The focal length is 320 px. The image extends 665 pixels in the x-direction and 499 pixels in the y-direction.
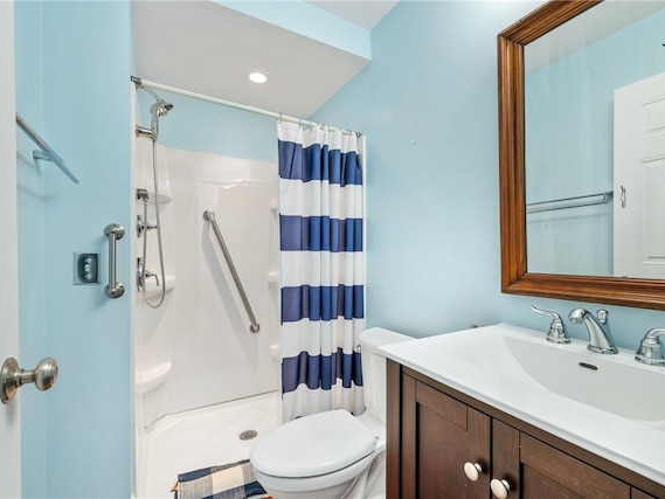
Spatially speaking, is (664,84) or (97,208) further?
(97,208)

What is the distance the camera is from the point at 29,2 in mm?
1042

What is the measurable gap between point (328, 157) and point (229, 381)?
1.73 meters

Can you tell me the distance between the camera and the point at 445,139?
1380 millimetres

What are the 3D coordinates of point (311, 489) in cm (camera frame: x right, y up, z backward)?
(-7, -79, -107)

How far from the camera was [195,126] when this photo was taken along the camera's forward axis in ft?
7.70

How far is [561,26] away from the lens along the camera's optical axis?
3.25 feet

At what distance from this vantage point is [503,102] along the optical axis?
1109mm

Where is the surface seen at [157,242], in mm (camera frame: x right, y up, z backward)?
(-1088, 43, -2060)

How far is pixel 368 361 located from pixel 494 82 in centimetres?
126

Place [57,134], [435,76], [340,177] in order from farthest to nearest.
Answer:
[340,177], [435,76], [57,134]

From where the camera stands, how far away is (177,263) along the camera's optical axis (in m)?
2.21

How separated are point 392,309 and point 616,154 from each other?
3.59 ft

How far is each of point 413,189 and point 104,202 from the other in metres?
1.28

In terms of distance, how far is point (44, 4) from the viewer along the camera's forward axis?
1.14 meters

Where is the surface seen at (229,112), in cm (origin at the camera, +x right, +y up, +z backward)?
(-76, 102, -245)

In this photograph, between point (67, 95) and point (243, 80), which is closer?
point (67, 95)

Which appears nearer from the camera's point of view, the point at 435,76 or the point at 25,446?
the point at 25,446

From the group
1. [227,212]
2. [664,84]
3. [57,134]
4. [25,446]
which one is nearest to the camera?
[664,84]

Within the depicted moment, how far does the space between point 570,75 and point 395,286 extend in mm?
1080

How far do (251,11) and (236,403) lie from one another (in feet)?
7.80

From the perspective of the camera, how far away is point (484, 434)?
2.10 feet

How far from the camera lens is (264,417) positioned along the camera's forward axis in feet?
7.07
